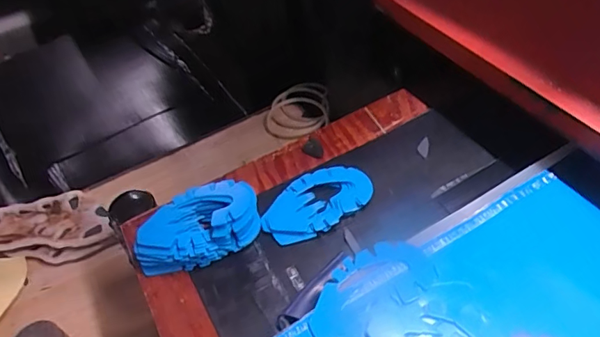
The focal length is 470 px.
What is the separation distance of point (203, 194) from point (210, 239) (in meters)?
0.060

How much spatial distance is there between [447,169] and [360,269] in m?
0.192

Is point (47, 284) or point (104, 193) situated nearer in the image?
point (47, 284)

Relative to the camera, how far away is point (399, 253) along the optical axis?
0.461m

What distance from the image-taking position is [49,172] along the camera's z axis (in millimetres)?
1240

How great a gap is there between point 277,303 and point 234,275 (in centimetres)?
6.0

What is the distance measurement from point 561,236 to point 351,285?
0.213 metres

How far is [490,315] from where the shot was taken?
0.411 meters

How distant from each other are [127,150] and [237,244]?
2.963 ft

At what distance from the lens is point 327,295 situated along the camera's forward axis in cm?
44.3

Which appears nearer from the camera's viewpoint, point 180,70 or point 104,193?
point 104,193

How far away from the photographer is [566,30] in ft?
1.474

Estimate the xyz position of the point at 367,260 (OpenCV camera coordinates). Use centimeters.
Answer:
(6.6, 8.9, 46.3)

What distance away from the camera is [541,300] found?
0.423m

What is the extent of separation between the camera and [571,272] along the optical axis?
44.1cm

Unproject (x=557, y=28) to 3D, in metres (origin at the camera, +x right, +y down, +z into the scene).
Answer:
(0.248, -0.135, 0.457)

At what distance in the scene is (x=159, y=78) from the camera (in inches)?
55.31

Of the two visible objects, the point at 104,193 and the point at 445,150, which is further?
the point at 104,193

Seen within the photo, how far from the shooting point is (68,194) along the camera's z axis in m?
0.924

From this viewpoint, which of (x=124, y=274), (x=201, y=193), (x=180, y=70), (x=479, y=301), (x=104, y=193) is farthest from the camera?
(x=180, y=70)

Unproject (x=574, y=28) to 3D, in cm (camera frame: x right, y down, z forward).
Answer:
(25.5, -13.0, 44.1)

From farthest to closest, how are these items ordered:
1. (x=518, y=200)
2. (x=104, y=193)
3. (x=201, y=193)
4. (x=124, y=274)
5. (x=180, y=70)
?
(x=180, y=70) → (x=104, y=193) → (x=124, y=274) → (x=201, y=193) → (x=518, y=200)

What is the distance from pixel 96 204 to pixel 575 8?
813 mm
